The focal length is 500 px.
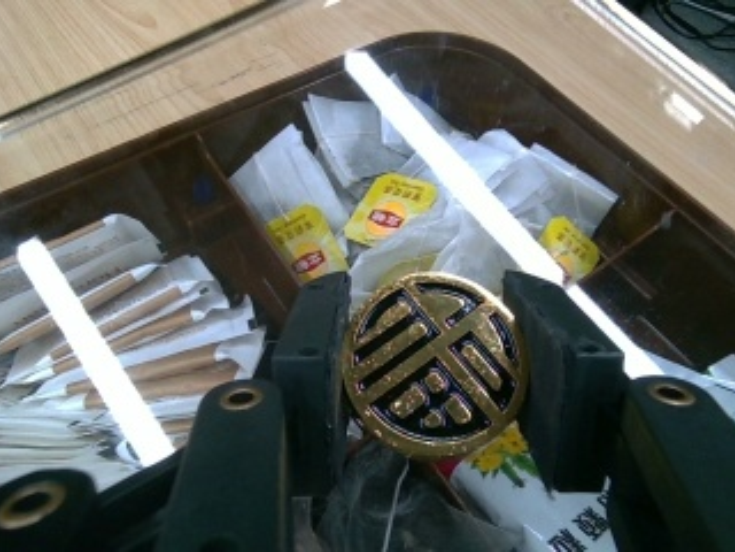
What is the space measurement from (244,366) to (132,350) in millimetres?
37

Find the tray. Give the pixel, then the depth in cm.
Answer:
(701, 286), 17.8 cm

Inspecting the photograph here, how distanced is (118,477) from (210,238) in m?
0.120

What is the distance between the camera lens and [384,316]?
0.295ft

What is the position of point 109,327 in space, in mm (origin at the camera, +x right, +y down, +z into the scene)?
(-84, 17, 166)

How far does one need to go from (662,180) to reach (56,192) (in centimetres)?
20.9

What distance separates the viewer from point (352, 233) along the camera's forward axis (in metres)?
0.187

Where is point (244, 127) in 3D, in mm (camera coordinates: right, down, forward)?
(-48, -58, 196)

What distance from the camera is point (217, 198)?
0.210m

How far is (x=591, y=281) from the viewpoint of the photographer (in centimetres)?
17.1

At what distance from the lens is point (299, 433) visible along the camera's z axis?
0.073 m

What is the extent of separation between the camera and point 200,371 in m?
0.153

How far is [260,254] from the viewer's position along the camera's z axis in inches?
7.39

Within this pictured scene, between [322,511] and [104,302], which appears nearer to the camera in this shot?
[322,511]

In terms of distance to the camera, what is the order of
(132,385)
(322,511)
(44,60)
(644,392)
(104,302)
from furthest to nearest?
(44,60) → (104,302) → (132,385) → (322,511) → (644,392)

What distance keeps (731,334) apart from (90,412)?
21.5 cm

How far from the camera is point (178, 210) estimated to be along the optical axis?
0.665 ft

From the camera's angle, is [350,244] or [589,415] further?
[350,244]
